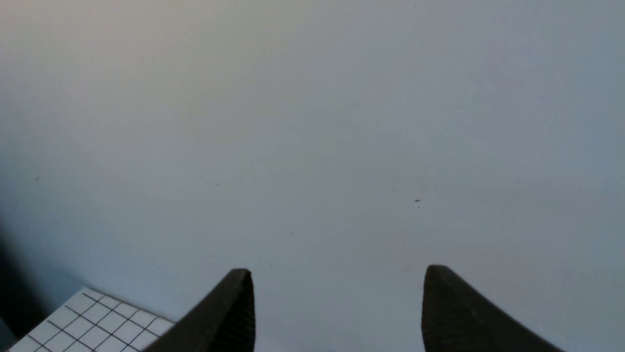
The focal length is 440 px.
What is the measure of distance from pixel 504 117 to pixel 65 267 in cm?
98.2

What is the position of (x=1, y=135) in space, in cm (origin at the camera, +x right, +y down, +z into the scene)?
(-56.4, -8.6, 78.0)

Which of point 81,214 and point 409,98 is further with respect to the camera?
point 81,214

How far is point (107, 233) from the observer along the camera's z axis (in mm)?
794

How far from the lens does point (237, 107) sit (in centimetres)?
47.4

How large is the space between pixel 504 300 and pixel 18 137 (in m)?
0.785

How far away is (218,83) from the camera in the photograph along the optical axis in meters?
0.470

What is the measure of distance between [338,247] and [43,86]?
48.3 cm

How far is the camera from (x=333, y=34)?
379mm

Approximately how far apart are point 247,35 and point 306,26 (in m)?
0.066

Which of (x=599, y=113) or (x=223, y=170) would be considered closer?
(x=599, y=113)

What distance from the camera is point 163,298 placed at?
0.823 m

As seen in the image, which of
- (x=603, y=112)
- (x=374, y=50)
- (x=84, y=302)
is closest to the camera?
(x=603, y=112)

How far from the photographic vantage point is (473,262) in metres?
0.431

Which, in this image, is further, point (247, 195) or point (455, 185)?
point (247, 195)

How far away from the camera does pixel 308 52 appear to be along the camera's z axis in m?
0.398

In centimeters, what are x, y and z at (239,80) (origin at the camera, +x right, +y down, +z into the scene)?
(-8.4, -10.6, 45.4)

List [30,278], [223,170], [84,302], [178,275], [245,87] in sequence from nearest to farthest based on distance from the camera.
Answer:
[245,87] → [223,170] → [178,275] → [84,302] → [30,278]

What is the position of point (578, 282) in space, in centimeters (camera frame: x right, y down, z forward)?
(22.3, 8.6, 38.8)

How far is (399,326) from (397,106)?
29.0 centimetres

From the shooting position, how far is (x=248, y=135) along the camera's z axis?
1.599ft

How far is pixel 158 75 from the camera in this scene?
1.666 feet

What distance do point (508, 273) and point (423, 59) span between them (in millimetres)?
216
